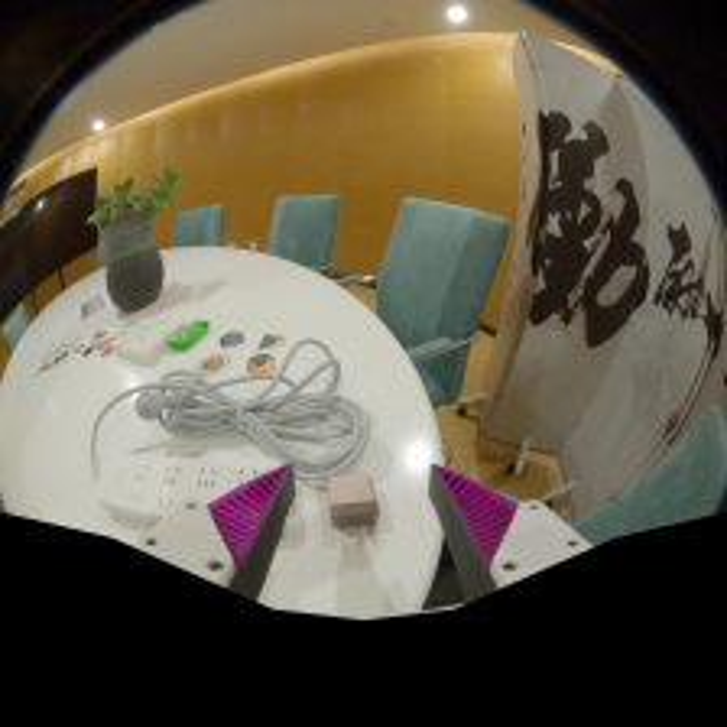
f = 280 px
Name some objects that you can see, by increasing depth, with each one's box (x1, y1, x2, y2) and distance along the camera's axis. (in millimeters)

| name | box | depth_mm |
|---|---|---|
| white power strip | [97, 454, 279, 526] | 189 |
| beige power adapter | [328, 474, 380, 529] | 217 |
| coiled grey cable | [91, 338, 370, 477] | 275 |
| round colorful sticker | [198, 354, 230, 373] | 410 |
| round colorful sticker | [247, 354, 276, 376] | 421 |
| green plastic object | [169, 321, 208, 351] | 447 |
| round colorful sticker | [260, 334, 286, 351] | 469 |
| round colorful sticker | [221, 331, 243, 347] | 476 |
| teal chair | [376, 198, 510, 406] | 826 |
| teal chair | [266, 195, 341, 273] | 1317 |
| teal chair | [172, 204, 224, 247] | 1531 |

